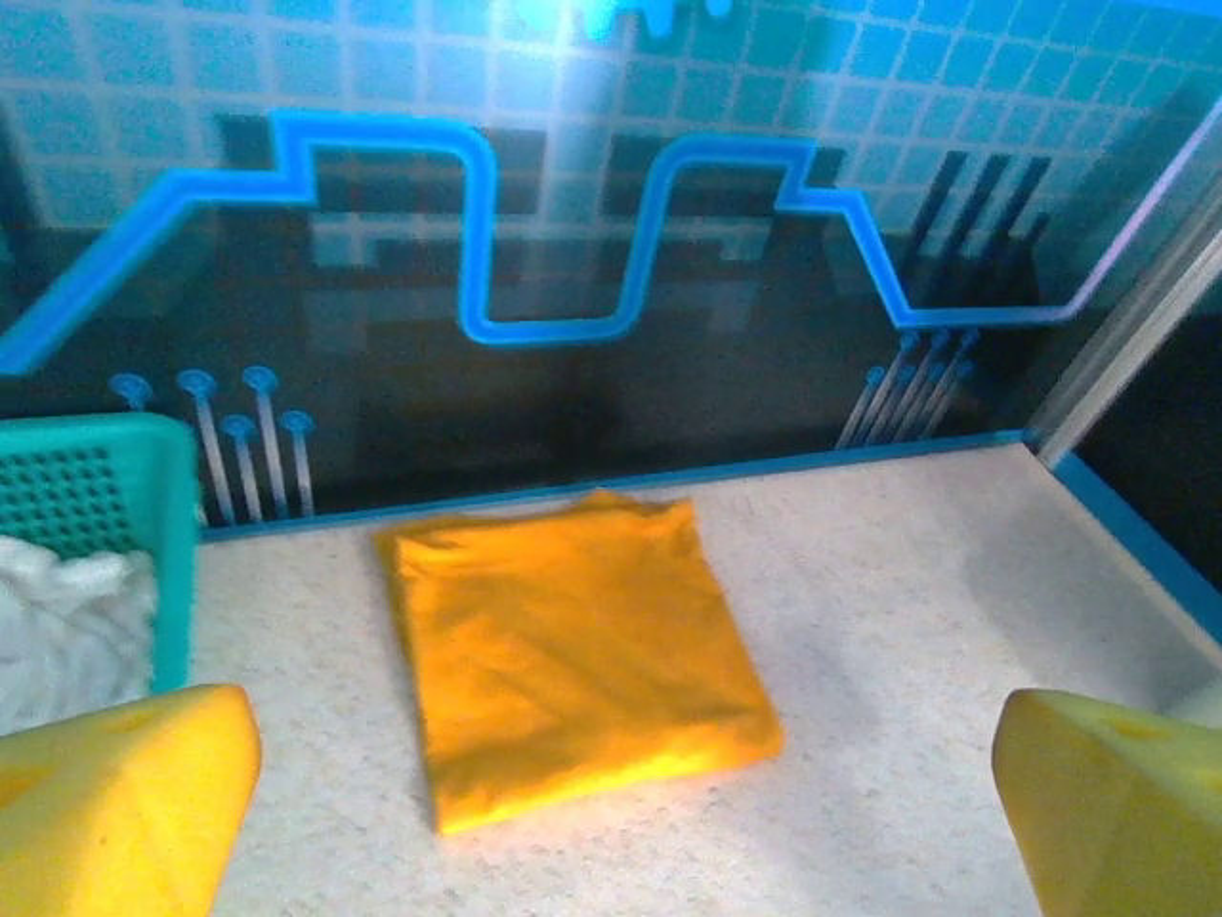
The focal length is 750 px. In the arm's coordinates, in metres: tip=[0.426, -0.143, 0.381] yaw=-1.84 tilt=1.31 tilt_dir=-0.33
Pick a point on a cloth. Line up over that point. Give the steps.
Cloth: pixel (575, 648)
Spot straight below the gripper: below the picture
Gap right in the picture: about 0.042 m
Gap up in the picture: about 0.234 m
Picture right, in the arm's axes = (cos(yaw), sin(yaw)) = (cos(-1.84), sin(-1.84)) = (-0.266, -0.964)
Picture up, in the arm's axes = (-sin(yaw), cos(yaw)) = (0.964, -0.266)
Move = gap right * picture right + gap up * picture up = 0.042 * (-0.266, -0.964) + 0.234 * (0.964, -0.266) = (0.214, -0.103) m
New position = tip + move = (0.426, -0.143) + (0.214, -0.103) = (0.640, -0.246) m
Length of the move = sqrt(0.214^2 + (-0.103)^2) = 0.237 m
Lined up already (within 0.02 m)? 0.237 >= 0.02, so no
